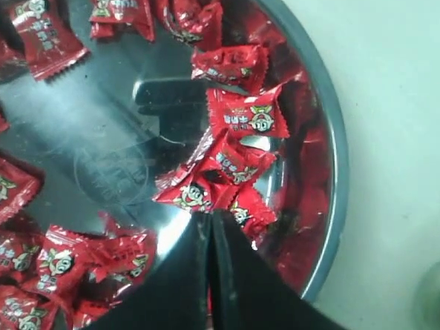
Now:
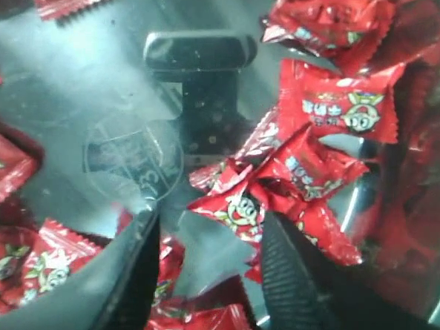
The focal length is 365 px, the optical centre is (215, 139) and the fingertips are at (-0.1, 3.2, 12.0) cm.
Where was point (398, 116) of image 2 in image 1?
[286, 118]
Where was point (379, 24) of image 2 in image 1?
[261, 61]
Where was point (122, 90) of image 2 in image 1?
[96, 123]
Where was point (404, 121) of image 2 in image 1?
[293, 122]
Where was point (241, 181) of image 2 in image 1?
[188, 175]
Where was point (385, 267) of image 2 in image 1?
[302, 228]
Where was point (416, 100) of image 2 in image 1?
[298, 108]
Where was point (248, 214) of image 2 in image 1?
[196, 197]
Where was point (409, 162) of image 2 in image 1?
[305, 151]
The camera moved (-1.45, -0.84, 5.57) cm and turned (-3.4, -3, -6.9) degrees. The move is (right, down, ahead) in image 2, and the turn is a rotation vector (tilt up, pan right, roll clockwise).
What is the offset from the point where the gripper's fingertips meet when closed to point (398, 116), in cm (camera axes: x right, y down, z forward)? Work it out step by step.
Same point in image 1: (286, 118)
Lens distortion: small
Without the rotation = (286, 118) rotated by (3.4, 3, 6.9) degrees = (310, 106)
Shift in x = 310 - 398 = -88 px
Pixels from centre = 310 - 215 = 95 px
Depth = (focal length × move right - pixels from centre × move ahead) / shift = (365 × (-1.45) - 95 × 5.57) / (-88) = (-529.25 - 529.15) / (-88) = -1058.4 / (-88) = 12.0 cm
Right of the camera = (x - centre x) × depth / focal length = (398 - 215) × 12.0 / 365 = 6.0 cm
Down from the camera = (y - centre y) × depth / focal length = (116 - 139) × 12.0 / 365 = -0.8 cm
Offset = (right, down, depth) - fingertips = (6.0, -0.8, 12.0) - (-0.1, 3.2, 12.0) = (6.1, -4.0, 0.0) cm
Would closing now pinch that exact spot? no
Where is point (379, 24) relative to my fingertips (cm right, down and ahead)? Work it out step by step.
Same point in image 1: (261, 61)
Lens distortion: small
Without the rotation = (261, 61) rotated by (3.4, 3, 6.9) degrees = (292, 45)
Shift in x = 292 - 379 = -87 px
Pixels from centre = 292 - 215 = 77 px
Depth = (focal length × move right - pixels from centre × move ahead) / shift = (365 × (-1.45) - 77 × 5.57) / (-87) = (-529.25 - 428.89) / (-87) = -958.14 / (-87) = 11.0 cm
Right of the camera = (x - centre x) × depth / focal length = (379 - 215) × 11.0 / 365 = 4.9 cm
Down from the camera = (y - centre y) × depth / focal length = (24 - 139) × 11.0 / 365 = -3.5 cm
Offset = (right, down, depth) - fingertips = (4.9, -3.5, 11.0) - (-0.1, 3.2, 12.0) = (5.0, -6.7, -1.0) cm
Would closing now pinch that exact spot? no
